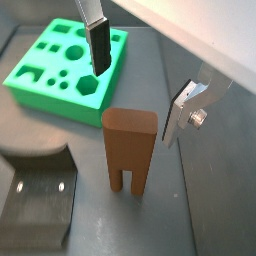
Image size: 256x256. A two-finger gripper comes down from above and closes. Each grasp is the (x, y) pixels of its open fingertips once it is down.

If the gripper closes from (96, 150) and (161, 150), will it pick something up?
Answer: Yes

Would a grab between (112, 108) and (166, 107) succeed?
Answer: No

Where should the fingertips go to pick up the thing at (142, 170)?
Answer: [[98, 137], [159, 140]]

